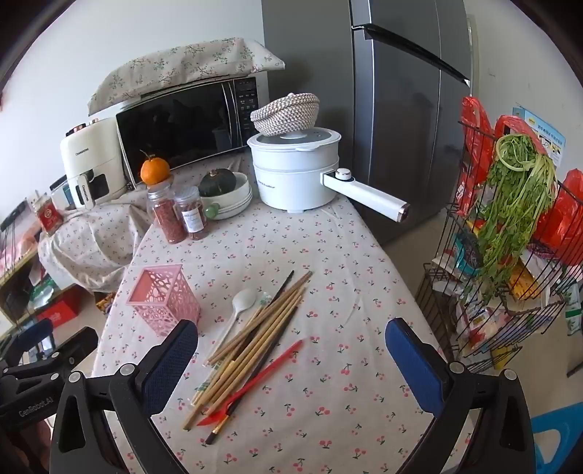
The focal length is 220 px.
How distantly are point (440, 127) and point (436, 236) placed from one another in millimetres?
512

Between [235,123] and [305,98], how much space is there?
0.28 m

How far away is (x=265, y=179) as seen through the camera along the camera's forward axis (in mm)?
511

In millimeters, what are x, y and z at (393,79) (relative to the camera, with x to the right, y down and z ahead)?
(276, -486, 428)

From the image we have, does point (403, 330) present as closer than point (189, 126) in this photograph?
Yes

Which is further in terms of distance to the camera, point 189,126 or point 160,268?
point 189,126

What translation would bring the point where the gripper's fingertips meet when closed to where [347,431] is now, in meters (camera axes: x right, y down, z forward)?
(0.062, 0.168, 0.070)

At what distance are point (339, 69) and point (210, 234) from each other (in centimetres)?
58.4

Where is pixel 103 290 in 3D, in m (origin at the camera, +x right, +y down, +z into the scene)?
(-0.697, 0.126, 0.598)

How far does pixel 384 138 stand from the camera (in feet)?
1.76

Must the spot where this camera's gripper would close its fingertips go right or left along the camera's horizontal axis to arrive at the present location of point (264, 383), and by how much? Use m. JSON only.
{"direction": "left", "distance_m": 0.039}

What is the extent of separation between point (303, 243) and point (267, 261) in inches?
3.44

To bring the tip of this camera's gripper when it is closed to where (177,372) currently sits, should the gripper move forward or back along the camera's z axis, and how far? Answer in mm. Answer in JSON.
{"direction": "back", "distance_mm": 50}

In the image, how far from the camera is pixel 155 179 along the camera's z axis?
47.3cm

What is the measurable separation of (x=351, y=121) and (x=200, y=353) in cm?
66.2

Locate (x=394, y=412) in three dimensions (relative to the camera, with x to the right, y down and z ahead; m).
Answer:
(0.124, 0.192, 0.206)

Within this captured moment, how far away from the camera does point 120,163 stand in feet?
1.78

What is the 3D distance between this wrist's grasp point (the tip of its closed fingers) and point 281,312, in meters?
0.22

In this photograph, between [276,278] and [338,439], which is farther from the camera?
[276,278]

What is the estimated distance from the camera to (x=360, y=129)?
1.745 feet

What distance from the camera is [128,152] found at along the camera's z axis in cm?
46.6

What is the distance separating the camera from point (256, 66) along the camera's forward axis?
0.48 meters

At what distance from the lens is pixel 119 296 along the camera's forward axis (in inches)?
14.82

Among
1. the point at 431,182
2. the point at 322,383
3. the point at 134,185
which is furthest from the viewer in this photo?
the point at 431,182

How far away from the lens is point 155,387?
0.201 feet

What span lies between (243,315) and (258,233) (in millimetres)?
218

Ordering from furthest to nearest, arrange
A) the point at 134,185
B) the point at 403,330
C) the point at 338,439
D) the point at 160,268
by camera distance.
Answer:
the point at 134,185 → the point at 160,268 → the point at 338,439 → the point at 403,330
